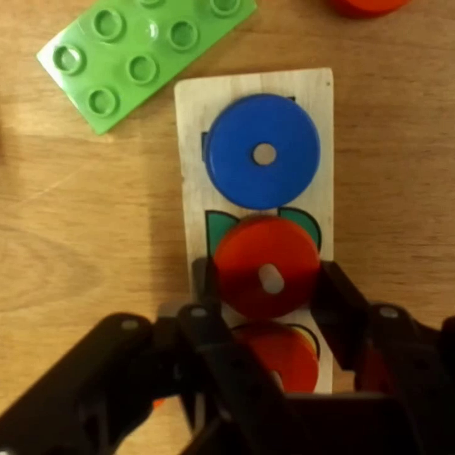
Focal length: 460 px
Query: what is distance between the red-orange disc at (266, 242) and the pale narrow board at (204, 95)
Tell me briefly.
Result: approx 54 mm
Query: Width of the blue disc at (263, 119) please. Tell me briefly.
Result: About 37 mm, judging by the image.
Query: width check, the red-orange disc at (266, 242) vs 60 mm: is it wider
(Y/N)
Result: N
